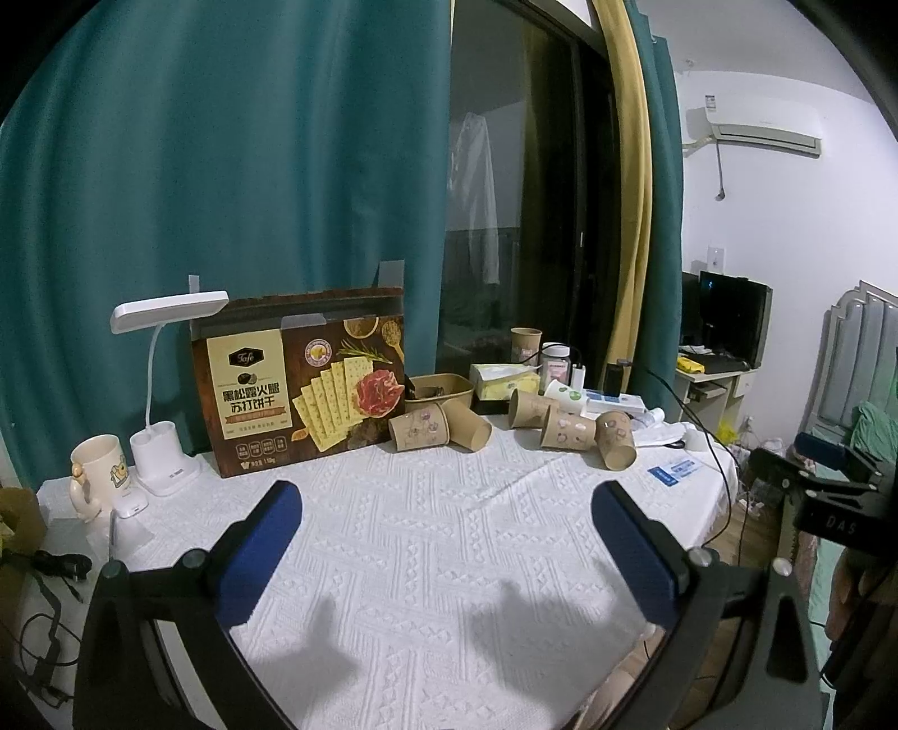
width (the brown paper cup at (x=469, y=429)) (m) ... 0.059
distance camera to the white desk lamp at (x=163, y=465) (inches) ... 15.5
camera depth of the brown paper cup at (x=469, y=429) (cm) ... 55.5
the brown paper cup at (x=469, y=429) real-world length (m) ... 0.085
